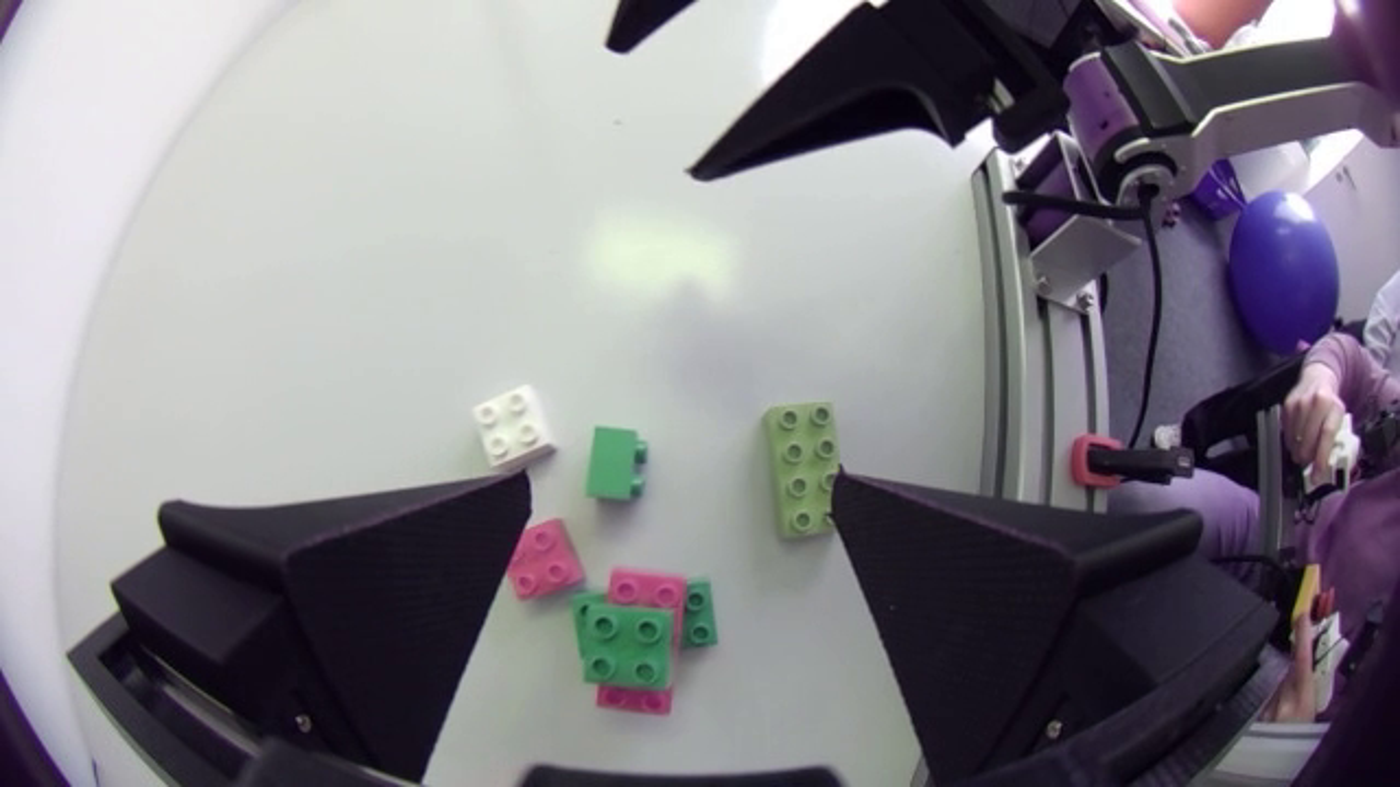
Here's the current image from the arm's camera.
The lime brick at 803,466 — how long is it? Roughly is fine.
~6 cm.

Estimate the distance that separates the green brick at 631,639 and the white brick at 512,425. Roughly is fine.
~11 cm.

